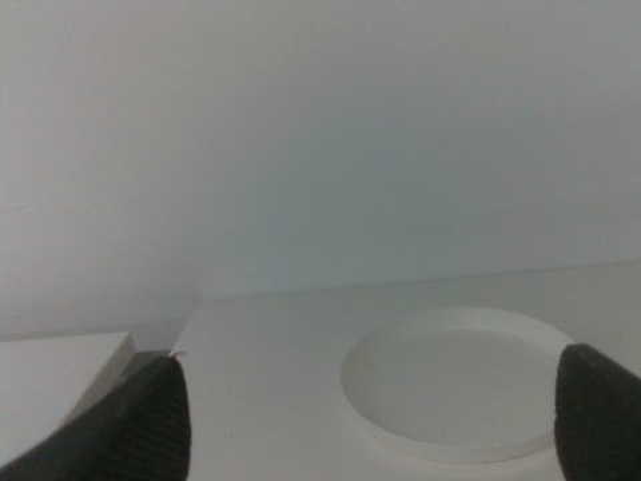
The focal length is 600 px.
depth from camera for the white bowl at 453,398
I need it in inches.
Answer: That's 17.8 in.
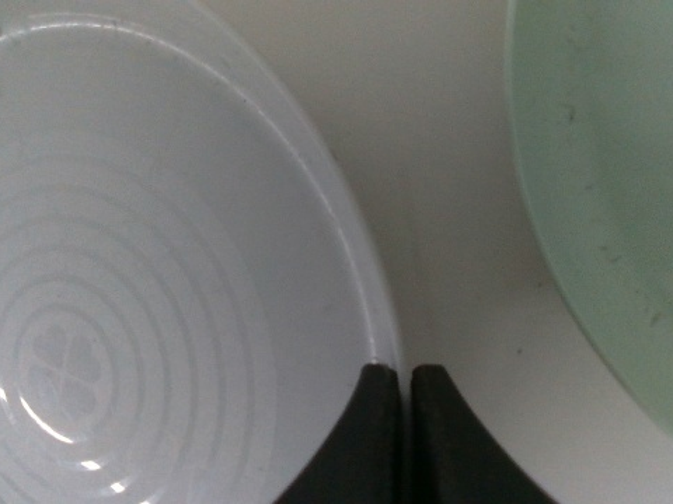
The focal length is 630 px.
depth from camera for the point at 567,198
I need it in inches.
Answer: That's 5.7 in.
